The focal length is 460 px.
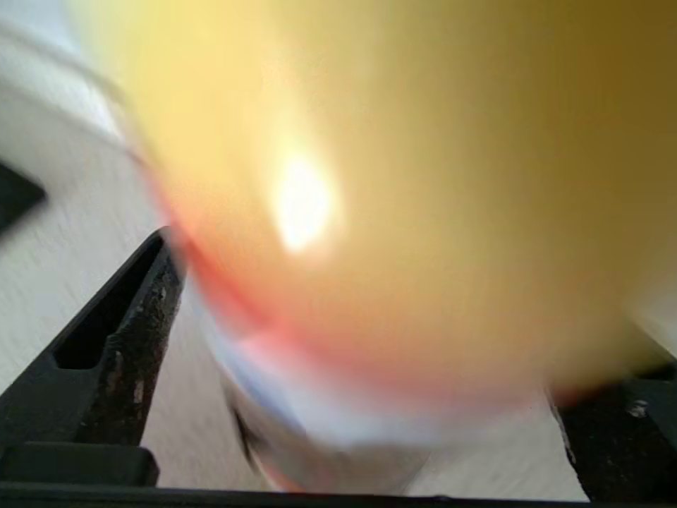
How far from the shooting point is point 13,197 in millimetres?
251

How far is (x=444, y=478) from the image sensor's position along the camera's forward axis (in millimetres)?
193

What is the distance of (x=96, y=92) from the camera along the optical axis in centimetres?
30.1

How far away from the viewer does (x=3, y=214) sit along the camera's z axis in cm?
24.3

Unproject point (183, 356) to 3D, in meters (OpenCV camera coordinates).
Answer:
(-0.074, 0.049, 0.214)

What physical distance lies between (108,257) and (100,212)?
33mm

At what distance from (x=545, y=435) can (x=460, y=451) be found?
40 millimetres

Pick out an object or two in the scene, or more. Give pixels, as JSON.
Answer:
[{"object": "bottle", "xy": [391, 212]}]

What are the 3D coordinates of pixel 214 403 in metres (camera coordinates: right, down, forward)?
(-0.056, 0.068, 0.203)

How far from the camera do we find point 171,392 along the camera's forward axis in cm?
20.4

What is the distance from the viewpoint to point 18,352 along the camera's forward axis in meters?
0.202

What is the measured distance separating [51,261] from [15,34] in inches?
8.02

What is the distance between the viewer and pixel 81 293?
22.5cm

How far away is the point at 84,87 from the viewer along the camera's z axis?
0.304 metres
